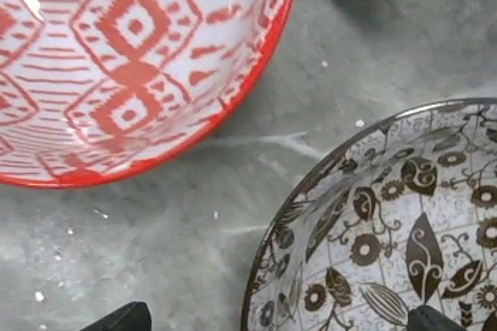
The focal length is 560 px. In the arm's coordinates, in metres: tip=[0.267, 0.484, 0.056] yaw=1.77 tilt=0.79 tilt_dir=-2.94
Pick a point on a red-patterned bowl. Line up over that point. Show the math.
Red-patterned bowl: pixel (44, 50)
Going straight down, the gripper lands at: (288, 308)
Error right in the picture ~ -0.077 m
Error up in the picture ~ 0.076 m
Picture right, in the arm's axes = (cos(yaw), sin(yaw)) = (cos(1.77), sin(1.77)) = (-0.198, 0.980)
Picture up, in the arm's axes = (-sin(yaw), cos(yaw)) = (-0.980, -0.198)
Move = error right * picture right + error up * picture up = -0.077 * (-0.198, 0.980) + 0.076 * (-0.980, -0.198) = (-0.059, -0.091) m
Goal = tip + move = (0.267, 0.484) + (-0.059, -0.091) = (0.208, 0.393) m
Distance to move = sqrt((-0.059)**2 + (-0.091)**2) = 0.108 m
Lined up already (within 0.02 m)? 0.108 >= 0.02, so no
